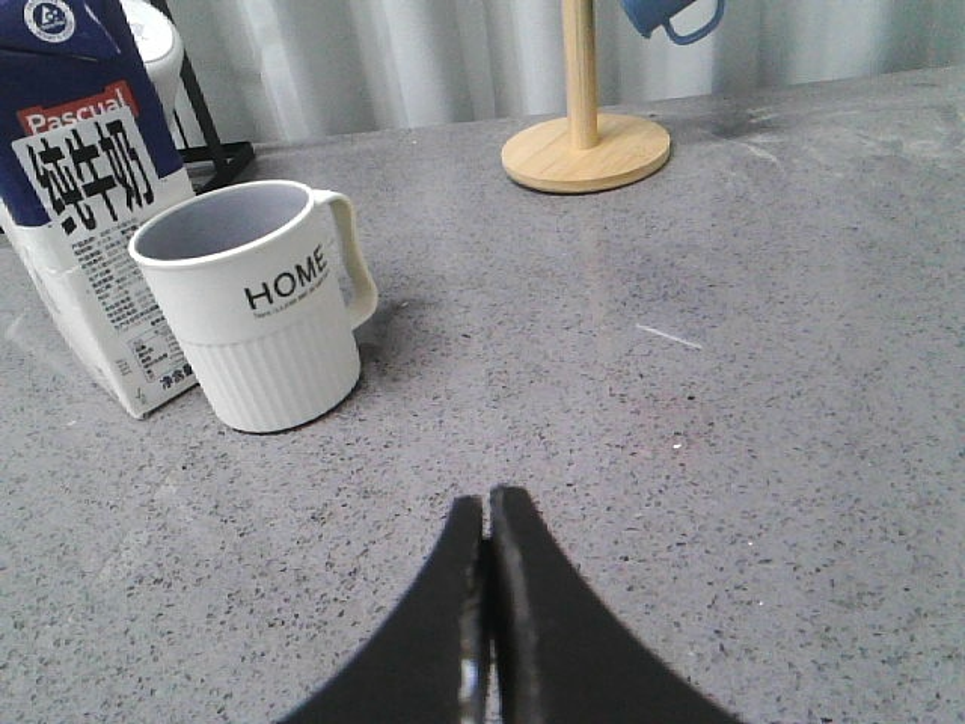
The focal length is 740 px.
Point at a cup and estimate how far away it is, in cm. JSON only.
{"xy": [235, 260], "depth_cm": 30.3}
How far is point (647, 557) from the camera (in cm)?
26.4
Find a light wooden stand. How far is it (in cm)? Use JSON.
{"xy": [584, 151], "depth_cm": 55.4}
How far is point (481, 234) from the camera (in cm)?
49.7
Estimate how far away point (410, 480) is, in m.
0.315
